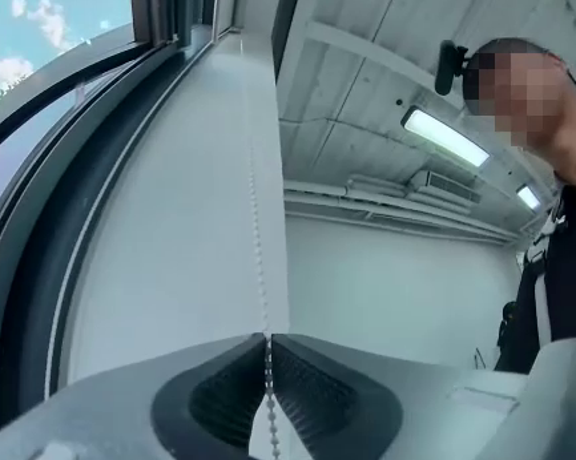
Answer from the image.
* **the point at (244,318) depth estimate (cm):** 17.4
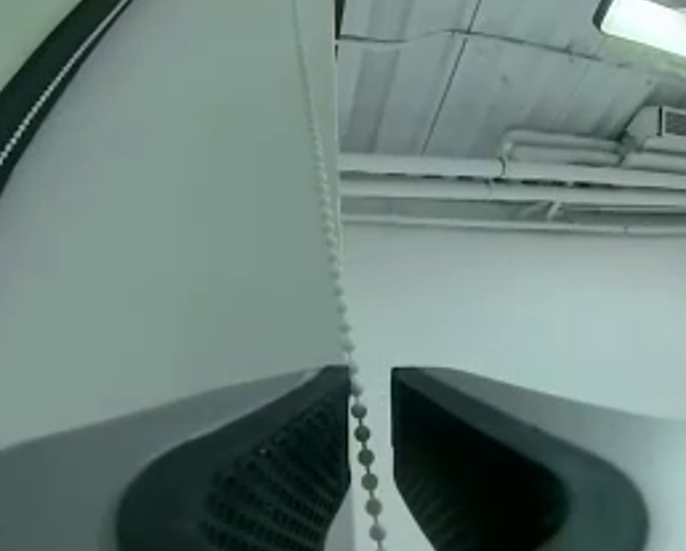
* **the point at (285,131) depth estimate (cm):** 27.1
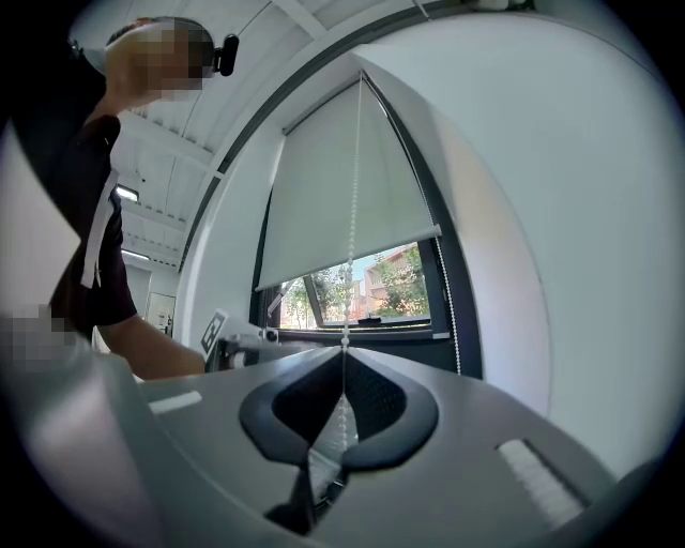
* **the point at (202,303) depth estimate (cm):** 46.8
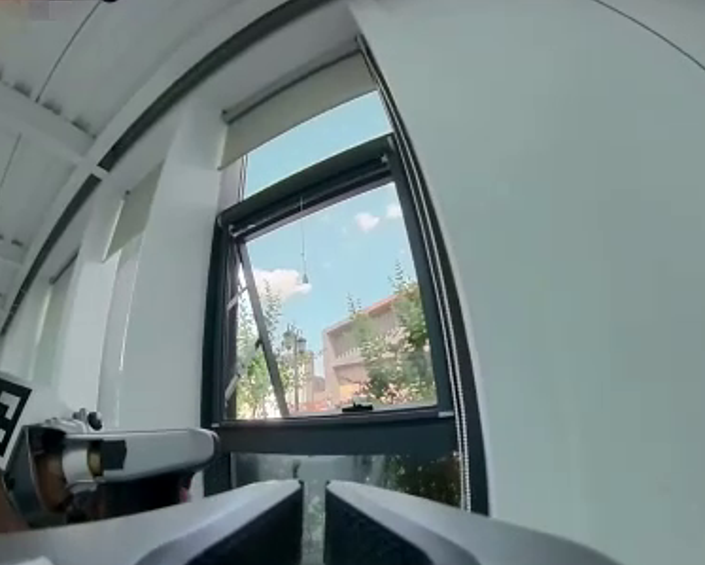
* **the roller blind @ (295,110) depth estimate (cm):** 107.0
